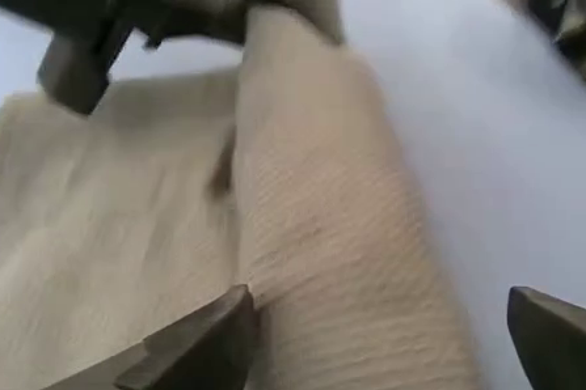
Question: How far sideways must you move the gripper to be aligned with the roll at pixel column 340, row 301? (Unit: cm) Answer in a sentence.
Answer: The lateral shift required before the jaws line up with the roll at pixel column 340, row 301 is 1.1 centimetres to the left.

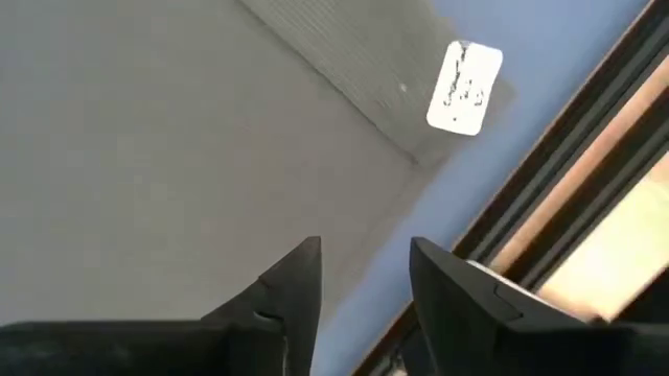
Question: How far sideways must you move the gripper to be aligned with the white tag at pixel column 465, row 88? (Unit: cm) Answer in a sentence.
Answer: The lateral shift required before the jaws line up with the white tag at pixel column 465, row 88 is 7.9 centimetres to the right.

